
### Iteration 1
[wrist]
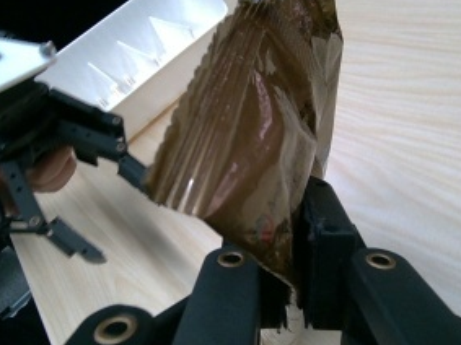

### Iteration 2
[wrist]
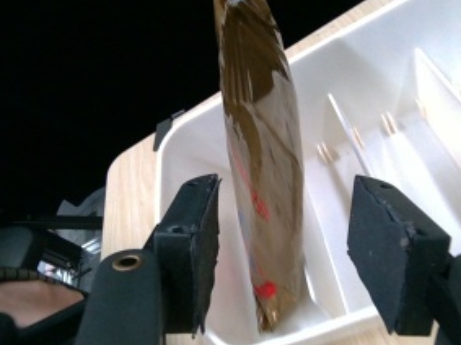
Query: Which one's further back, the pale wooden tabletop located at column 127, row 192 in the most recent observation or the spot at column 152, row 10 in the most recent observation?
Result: the spot at column 152, row 10 in the most recent observation
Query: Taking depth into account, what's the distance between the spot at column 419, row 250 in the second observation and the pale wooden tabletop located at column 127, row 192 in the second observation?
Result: 36.3 centimetres
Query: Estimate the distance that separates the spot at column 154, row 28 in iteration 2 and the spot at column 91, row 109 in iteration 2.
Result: 34.5 centimetres
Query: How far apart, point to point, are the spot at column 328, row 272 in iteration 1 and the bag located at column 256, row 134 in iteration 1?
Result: 3.4 centimetres
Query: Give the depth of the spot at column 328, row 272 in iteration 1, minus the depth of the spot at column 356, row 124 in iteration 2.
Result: -18.0 centimetres
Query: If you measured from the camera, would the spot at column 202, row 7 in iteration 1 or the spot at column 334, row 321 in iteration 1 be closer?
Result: the spot at column 334, row 321 in iteration 1
